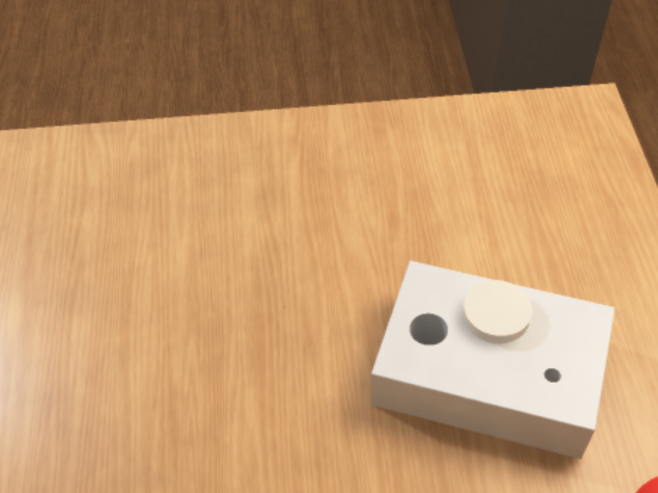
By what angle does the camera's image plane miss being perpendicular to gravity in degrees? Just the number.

40

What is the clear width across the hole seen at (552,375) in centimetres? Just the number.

1

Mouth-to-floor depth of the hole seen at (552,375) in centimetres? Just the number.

1

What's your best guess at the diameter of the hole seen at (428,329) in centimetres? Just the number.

3

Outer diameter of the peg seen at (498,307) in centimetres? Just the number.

5

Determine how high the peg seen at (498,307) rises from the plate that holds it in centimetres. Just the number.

1

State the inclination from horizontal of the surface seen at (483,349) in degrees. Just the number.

1

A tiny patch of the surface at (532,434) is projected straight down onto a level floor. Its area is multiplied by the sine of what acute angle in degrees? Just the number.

0

